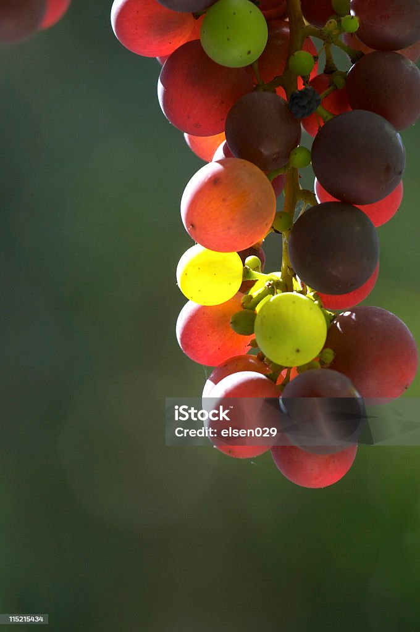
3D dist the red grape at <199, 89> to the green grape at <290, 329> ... 5.0 cm
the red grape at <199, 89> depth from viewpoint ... 18.2 cm
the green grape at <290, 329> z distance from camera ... 16.5 cm
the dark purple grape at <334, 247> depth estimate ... 16.6 cm
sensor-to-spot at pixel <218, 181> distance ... 16.6 cm
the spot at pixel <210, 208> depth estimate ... 16.7 cm
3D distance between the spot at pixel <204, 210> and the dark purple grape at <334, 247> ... 2.3 cm
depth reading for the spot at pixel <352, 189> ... 16.8 cm
